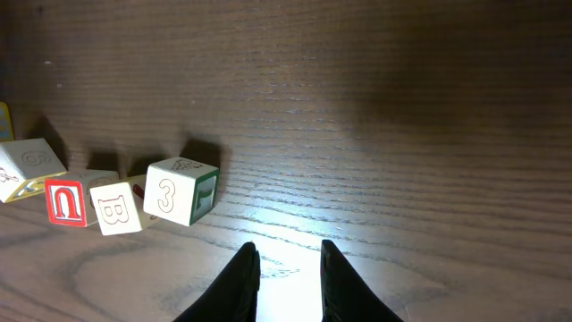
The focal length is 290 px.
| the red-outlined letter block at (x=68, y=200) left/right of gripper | left |
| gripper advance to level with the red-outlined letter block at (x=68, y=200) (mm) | 80 |
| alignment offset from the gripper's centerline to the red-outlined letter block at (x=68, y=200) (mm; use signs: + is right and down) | -135, 27 |
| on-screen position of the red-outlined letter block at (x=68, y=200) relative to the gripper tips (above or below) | above |
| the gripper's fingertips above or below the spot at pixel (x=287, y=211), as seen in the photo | below |
